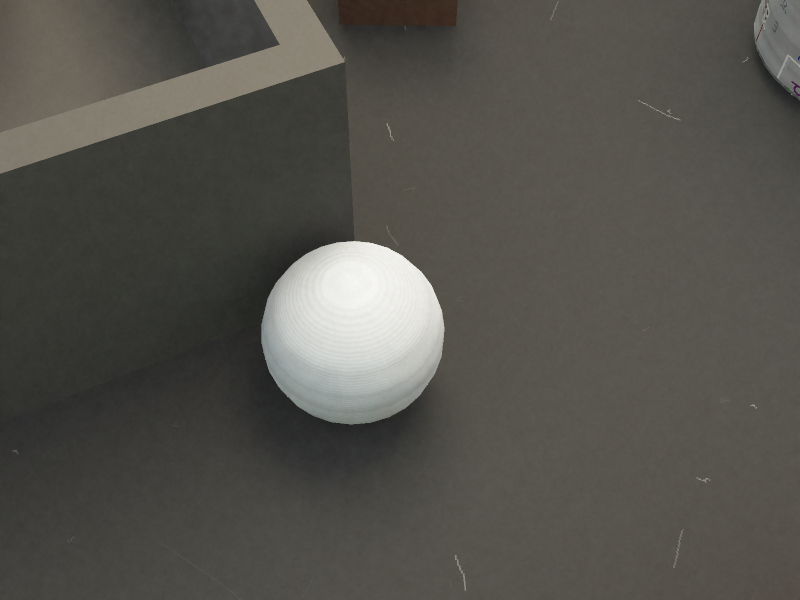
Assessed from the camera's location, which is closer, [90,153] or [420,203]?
[90,153]

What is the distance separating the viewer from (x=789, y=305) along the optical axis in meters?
0.24

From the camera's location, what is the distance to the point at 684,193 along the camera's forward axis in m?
0.26

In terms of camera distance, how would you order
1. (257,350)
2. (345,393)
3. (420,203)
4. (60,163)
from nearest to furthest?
(60,163), (345,393), (257,350), (420,203)

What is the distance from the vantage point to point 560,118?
0.27 meters

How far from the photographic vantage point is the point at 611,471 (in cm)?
21.7

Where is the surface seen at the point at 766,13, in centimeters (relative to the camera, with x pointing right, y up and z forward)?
(10.4, 8.2, 27.6)

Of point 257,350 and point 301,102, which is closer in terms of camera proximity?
point 301,102

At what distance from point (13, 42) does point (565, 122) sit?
162 millimetres

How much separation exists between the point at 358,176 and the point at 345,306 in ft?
0.25

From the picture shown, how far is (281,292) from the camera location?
0.662 feet

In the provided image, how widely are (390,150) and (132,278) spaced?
92 millimetres

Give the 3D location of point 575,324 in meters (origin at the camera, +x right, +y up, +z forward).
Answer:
(0.043, -0.006, 0.237)

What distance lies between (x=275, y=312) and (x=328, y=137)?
3.7cm

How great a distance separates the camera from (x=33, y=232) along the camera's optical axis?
179mm

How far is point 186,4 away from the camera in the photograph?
0.27 meters

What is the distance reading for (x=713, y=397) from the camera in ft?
0.74
